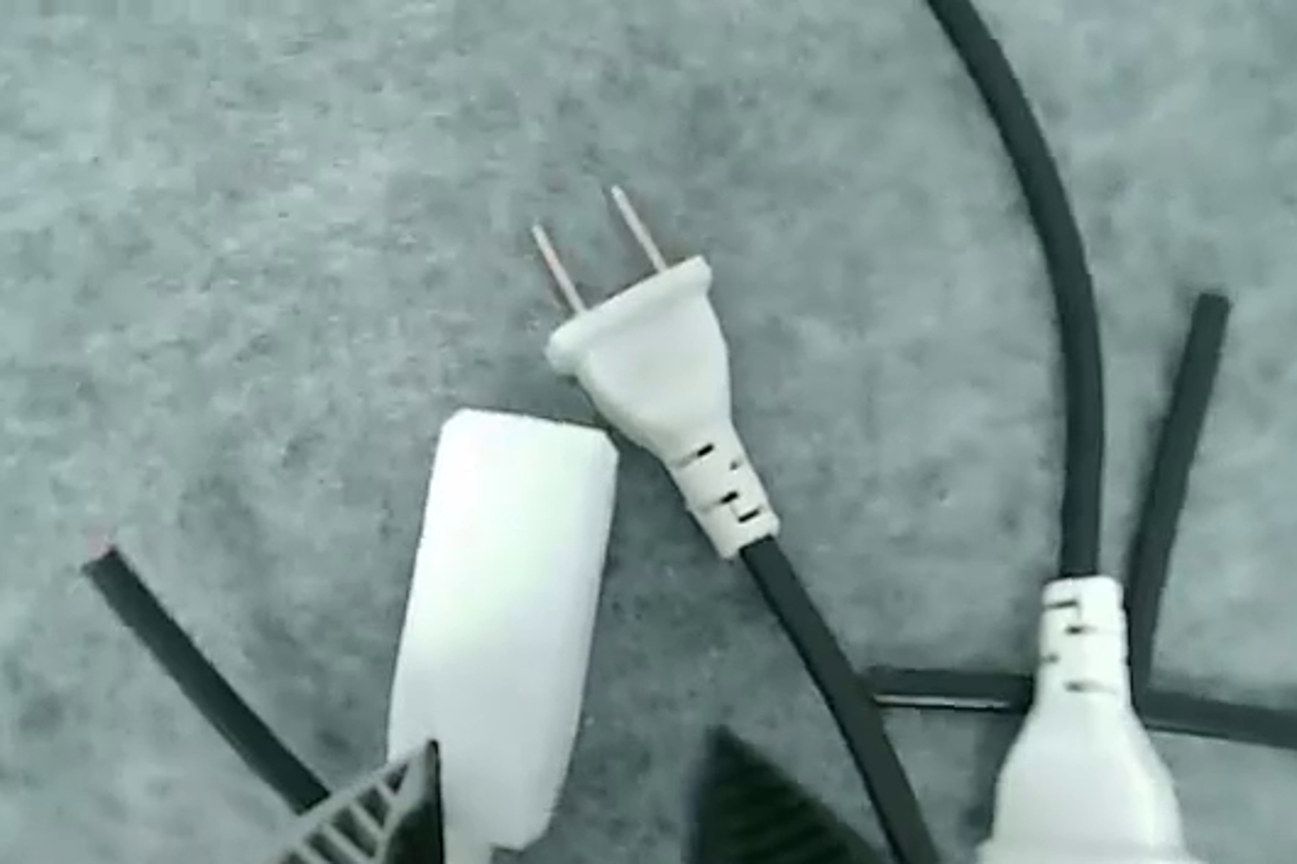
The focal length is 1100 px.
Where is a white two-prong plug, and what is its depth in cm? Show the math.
Location: (647, 353)
Endpoints: (588, 396), (727, 358)
Size in pixels = √((727 - 588)² + (396 - 358)²) = 144 px
Real size ≈ 2.0 cm
Depth = focal length · real size / size in pixels = 1100 · 2.0 / 144 = 15.3 cm
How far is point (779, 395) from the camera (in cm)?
16.2
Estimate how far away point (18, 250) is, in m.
0.17
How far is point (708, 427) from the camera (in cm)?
15.2
